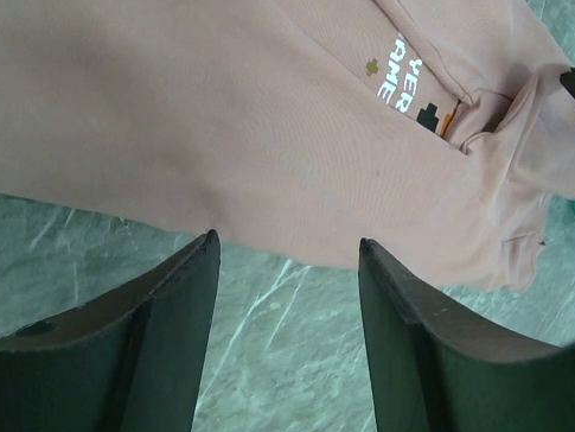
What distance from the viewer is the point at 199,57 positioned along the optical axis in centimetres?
21.0

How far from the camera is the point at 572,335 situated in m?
0.777

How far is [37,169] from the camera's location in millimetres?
185

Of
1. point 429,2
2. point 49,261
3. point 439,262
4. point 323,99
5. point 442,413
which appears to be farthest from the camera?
point 439,262

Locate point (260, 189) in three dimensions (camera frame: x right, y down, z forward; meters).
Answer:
(-0.015, -0.015, 0.255)

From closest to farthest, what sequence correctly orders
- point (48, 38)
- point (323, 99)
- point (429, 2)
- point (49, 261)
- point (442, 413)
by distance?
point (442, 413) < point (48, 38) < point (49, 261) < point (323, 99) < point (429, 2)

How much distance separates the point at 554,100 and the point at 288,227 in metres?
0.311

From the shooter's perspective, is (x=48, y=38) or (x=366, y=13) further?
(x=366, y=13)

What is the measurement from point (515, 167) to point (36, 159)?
0.373 metres

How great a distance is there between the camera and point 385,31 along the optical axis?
0.280 meters

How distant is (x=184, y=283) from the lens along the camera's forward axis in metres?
0.110

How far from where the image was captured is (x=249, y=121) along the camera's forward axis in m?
0.237

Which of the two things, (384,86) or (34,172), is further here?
(384,86)

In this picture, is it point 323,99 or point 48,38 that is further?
point 323,99

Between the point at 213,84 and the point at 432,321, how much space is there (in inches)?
6.68

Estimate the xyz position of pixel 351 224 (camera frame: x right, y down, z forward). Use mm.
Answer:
(43, 6, 313)

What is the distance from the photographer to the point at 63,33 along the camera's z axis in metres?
0.174

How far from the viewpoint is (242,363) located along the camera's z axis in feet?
0.983

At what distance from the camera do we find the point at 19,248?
0.196 m

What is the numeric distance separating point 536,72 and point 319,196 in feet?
0.734

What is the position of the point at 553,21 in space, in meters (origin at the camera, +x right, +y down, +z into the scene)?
(0.248, -0.181, 0.410)

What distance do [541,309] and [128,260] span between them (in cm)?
59.7

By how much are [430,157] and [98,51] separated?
23.8 cm
